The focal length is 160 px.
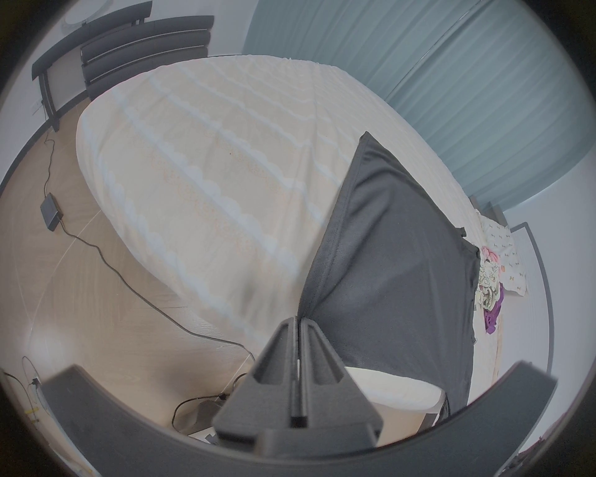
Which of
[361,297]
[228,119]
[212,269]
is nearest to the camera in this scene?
[212,269]

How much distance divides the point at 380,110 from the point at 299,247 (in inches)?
34.18

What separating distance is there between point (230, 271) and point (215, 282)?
0.02m

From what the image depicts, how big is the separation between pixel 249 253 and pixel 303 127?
0.24m

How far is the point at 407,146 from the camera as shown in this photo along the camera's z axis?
1.681 ft

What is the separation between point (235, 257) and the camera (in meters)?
0.14

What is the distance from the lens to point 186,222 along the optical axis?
13.4 cm

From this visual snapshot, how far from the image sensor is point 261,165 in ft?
0.61

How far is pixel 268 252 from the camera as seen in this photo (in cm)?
15.5

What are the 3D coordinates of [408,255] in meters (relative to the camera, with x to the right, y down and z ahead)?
(0.161, 0.024, 0.204)

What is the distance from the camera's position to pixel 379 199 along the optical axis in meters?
0.22

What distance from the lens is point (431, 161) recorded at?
0.63 metres

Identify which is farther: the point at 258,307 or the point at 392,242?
the point at 392,242

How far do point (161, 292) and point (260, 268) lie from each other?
51.4cm

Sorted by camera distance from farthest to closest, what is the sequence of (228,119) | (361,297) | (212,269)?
(228,119) > (361,297) > (212,269)

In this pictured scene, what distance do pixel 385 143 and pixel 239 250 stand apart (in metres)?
0.50

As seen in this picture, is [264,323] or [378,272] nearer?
[264,323]

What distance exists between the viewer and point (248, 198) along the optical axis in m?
0.17

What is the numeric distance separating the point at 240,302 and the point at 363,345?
0.13m

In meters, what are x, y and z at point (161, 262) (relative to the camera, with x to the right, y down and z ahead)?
(-0.130, 0.023, 0.127)

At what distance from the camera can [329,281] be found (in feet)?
0.47

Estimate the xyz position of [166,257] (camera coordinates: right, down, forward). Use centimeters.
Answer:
(-12.2, 1.7, 12.6)

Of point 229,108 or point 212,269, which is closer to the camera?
point 212,269
